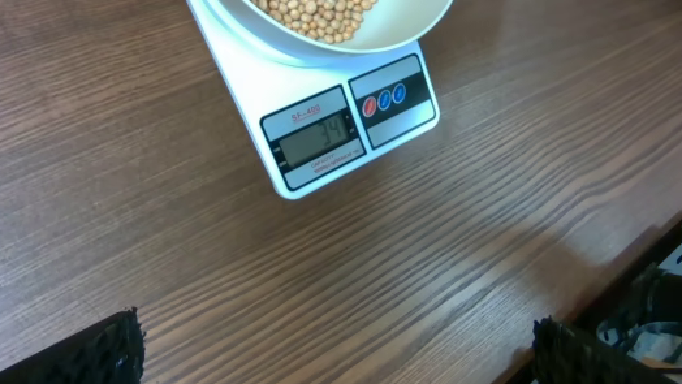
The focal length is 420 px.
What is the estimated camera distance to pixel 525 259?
40.3 cm

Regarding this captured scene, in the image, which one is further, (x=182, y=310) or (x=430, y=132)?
(x=430, y=132)

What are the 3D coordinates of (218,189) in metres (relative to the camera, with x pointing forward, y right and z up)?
(0.291, -0.084, 0.002)

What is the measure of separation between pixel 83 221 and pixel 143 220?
0.033 m

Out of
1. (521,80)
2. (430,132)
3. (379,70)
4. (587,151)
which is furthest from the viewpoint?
(587,151)

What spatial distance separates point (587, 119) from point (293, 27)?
34.3 cm

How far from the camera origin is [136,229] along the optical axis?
27.1 cm

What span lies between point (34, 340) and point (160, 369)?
74mm

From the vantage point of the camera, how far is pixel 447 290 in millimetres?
367

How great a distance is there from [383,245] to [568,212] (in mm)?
218

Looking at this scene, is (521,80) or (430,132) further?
(521,80)

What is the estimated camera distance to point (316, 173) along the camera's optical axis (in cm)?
30.2

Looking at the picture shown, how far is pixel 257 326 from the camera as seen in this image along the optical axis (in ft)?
0.989

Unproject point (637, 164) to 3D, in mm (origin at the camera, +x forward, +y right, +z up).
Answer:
(474, 340, 31)

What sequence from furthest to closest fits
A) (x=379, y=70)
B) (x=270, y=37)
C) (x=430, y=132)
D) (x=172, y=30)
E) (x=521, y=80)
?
(x=521, y=80)
(x=430, y=132)
(x=379, y=70)
(x=172, y=30)
(x=270, y=37)

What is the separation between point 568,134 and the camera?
16.88 inches

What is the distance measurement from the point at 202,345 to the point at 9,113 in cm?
18.3

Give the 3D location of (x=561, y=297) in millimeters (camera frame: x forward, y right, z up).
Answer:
(423, 224, -107)

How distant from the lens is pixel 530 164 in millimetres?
407

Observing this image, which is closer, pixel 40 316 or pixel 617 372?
pixel 617 372

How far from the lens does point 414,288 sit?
0.353 m

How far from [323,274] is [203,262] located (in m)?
0.088

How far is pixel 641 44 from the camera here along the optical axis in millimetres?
480
